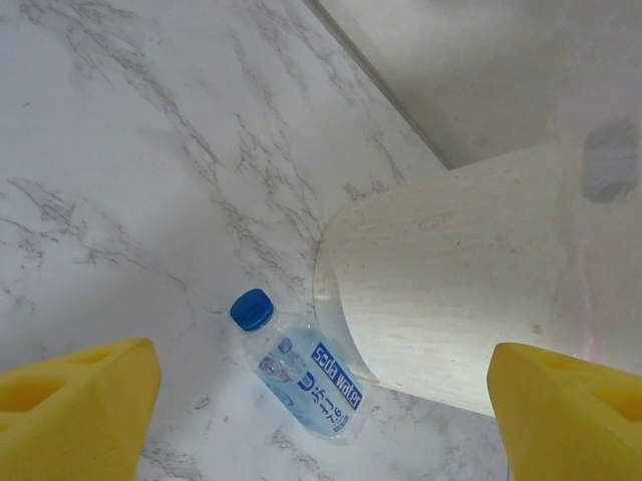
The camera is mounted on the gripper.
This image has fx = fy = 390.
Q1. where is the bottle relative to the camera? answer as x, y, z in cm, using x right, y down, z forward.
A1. (-2.1, 9.5, 31.1)

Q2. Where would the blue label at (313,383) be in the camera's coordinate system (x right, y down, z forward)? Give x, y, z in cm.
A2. (-0.5, 11.6, 31.6)

